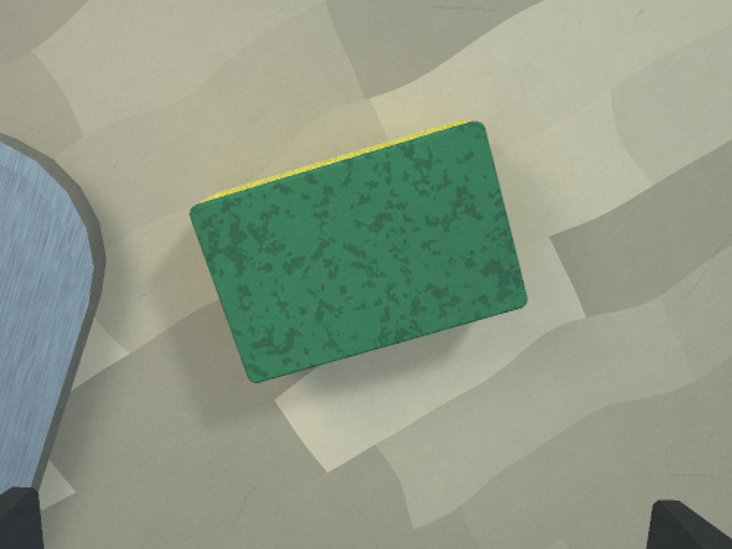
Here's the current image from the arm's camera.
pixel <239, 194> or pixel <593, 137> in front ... pixel <239, 194>
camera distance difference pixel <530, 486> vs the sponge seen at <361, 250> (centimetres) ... 5.9
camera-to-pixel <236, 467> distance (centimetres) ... 25.2
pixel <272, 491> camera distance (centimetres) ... 25.5
